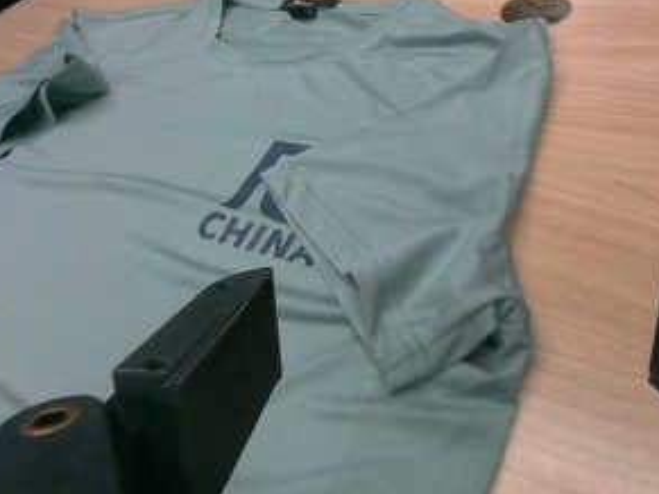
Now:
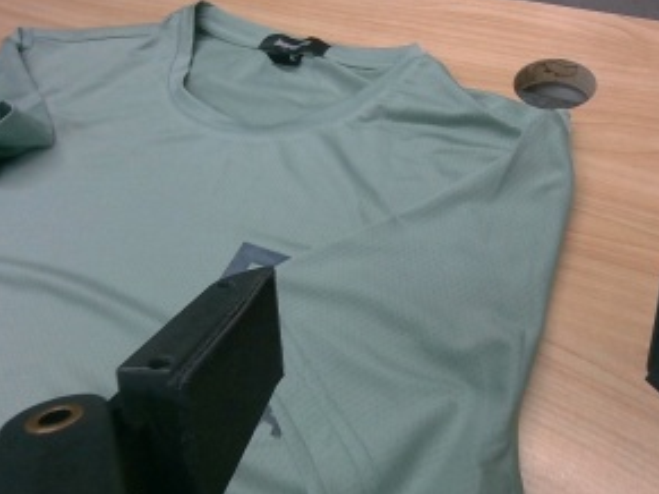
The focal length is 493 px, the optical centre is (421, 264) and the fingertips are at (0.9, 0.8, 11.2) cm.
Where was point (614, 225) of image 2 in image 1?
[588, 101]
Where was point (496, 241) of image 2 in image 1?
[487, 117]
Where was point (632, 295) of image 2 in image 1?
[604, 147]
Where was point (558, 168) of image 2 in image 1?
[537, 58]
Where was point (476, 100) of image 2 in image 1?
[467, 21]
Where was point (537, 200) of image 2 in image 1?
[521, 84]
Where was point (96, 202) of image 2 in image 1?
[148, 127]
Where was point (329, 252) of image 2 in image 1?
[347, 139]
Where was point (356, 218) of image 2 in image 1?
[369, 115]
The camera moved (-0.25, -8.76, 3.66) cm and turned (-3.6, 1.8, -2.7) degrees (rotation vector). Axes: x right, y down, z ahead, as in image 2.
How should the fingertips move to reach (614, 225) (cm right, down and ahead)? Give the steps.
In image 1: (588, 101)
Lens distortion: small
With the camera's turn undone = (588, 101) rotated by (3.6, -1.8, 2.7) degrees = (583, 76)
Parallax in y = 76 - 225 = -149 px
Pixels from centre = 76 - 264 = -188 px
Depth = (focal length × move down - pixels from centre × move ahead) / parallax = (493 × (-8.76) - (-188) × 3.66) / (-149) = (-4318.68 - (-688.08)) / (-149) = -3630.6 / (-149) = 24.4 cm
Right of the camera = (x - centre x) × depth / focal length = (614 - 421) × 24.4 / 493 = 9.6 cm
Down from the camera = (y - centre y) × depth / focal length = (225 - 264) × 24.4 / 493 = -1.9 cm
From the fingertips = (right, down, depth) - fingertips = (9.6, -1.9, 24.4) - (0.9, 0.8, 11.2) = (8.7, -2.7, 13.2) cm
Is that point where the fingertips would close? no
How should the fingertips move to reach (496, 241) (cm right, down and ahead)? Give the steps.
In image 1: (487, 117)
Lens distortion: small
With the camera's turn undone = (487, 117) rotated by (3.6, -1.8, 2.7) degrees = (480, 86)
Parallax in y = 86 - 241 = -155 px
Pixels from centre = 86 - 264 = -178 px
Depth = (focal length × move down - pixels from centre × move ahead) / parallax = (493 × (-8.76) - (-178) × 3.66) / (-155) = (-4318.68 - (-651.48)) / (-155) = -3667.2 / (-155) = 23.7 cm
Right of the camera = (x - centre x) × depth / focal length = (496 - 421) × 23.7 / 493 = 3.6 cm
Down from the camera = (y - centre y) × depth / focal length = (241 - 264) × 23.7 / 493 = -1.1 cm
From the fingertips = (right, down, depth) - fingertips = (3.6, -1.1, 23.7) - (0.9, 0.8, 11.2) = (2.7, -1.9, 12.5) cm
Is that point where the fingertips would close? no
